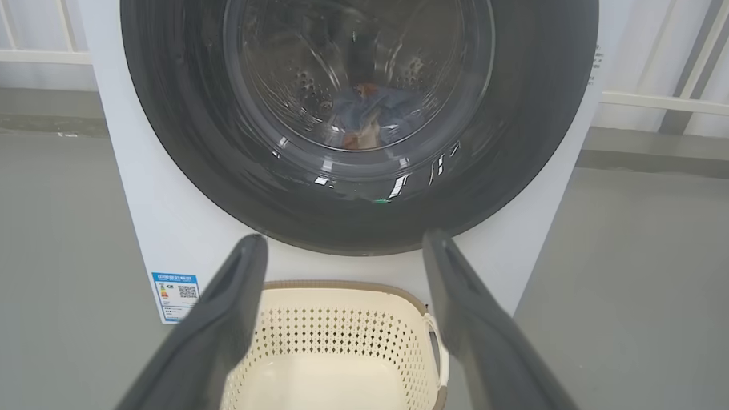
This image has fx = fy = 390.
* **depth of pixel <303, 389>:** 59.1cm.
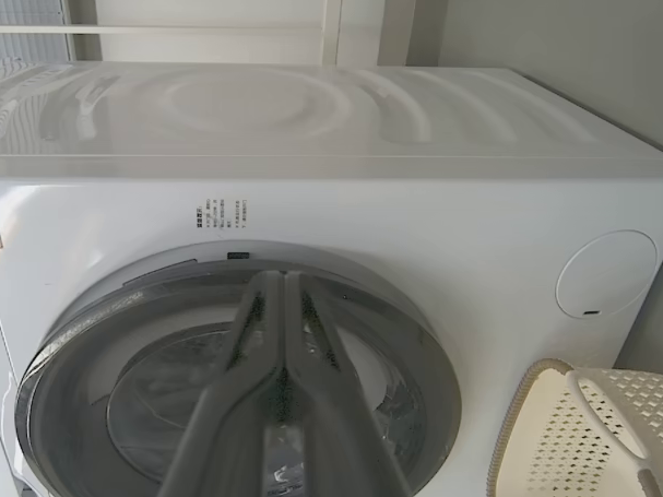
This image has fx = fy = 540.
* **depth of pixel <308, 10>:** 111.5cm.
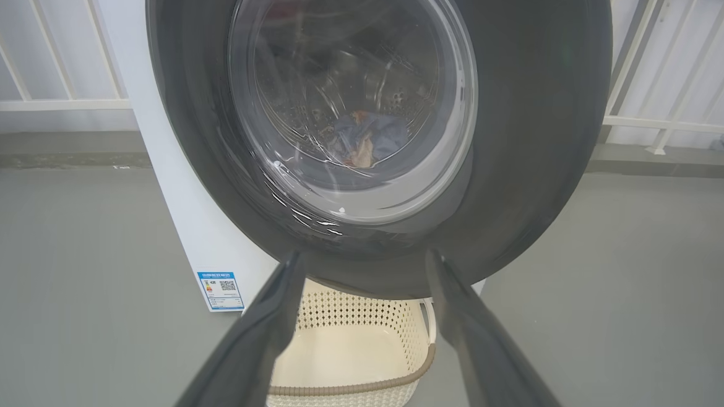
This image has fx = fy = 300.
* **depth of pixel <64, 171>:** 110.1cm.
